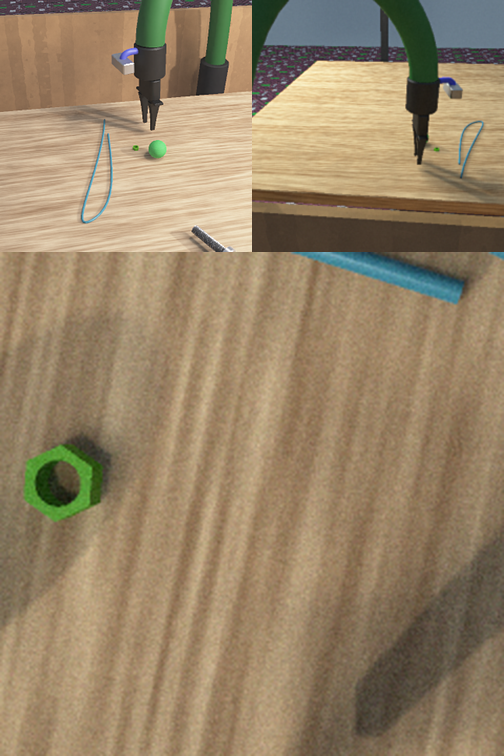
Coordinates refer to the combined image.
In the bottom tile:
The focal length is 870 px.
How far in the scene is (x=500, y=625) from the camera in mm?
168

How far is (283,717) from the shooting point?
0.176 metres

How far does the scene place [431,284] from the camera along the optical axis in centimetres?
16.0

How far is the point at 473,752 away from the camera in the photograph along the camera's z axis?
0.559 ft

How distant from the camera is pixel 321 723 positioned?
0.573 feet

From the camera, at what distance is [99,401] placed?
176mm

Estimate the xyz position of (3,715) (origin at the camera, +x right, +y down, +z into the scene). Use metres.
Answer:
(-0.050, 0.042, 0.184)

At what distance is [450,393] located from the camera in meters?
0.166

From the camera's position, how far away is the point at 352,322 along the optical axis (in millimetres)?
167

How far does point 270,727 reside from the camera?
0.176m
